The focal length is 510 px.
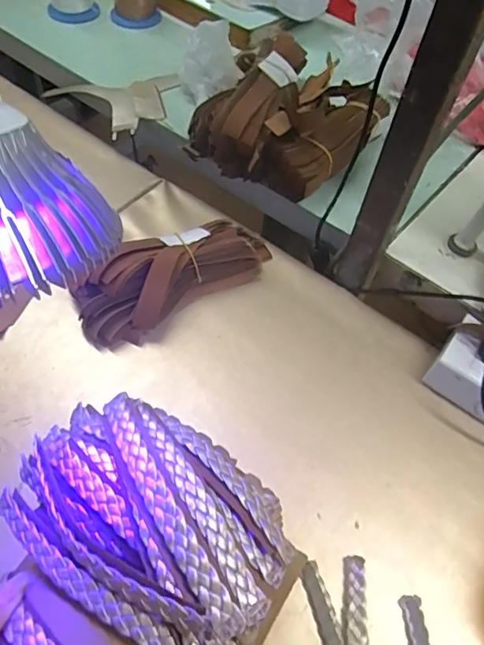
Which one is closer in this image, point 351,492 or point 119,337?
point 351,492

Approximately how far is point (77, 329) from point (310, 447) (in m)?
0.225

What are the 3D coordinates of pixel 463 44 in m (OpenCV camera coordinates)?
(0.135, -0.169, 0.308)

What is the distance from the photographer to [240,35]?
0.660 metres

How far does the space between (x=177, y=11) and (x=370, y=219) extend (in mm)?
506

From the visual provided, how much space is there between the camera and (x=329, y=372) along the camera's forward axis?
1.455ft

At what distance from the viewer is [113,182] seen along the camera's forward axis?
54.9 centimetres

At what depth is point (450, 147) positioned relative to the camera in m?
0.580

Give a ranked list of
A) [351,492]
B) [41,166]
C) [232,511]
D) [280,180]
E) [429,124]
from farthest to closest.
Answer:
[280,180] > [351,492] > [429,124] > [232,511] > [41,166]

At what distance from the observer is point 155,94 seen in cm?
60.0

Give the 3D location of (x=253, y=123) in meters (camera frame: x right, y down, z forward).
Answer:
(0.011, -0.194, 0.494)

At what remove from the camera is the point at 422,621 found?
0.340 meters

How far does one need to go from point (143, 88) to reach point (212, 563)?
1.816 feet

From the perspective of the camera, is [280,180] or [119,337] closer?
[119,337]

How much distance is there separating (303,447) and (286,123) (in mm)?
309

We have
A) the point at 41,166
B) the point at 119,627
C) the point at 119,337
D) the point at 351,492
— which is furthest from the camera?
the point at 119,337

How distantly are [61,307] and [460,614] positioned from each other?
0.394 meters

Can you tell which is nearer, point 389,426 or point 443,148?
point 389,426

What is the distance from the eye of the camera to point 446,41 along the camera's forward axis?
31.0 cm

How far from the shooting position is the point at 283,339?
18.09 inches

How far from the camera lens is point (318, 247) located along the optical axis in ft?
1.702

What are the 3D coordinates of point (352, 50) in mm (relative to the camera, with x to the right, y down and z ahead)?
(124, -304, 566)

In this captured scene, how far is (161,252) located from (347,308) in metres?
0.184
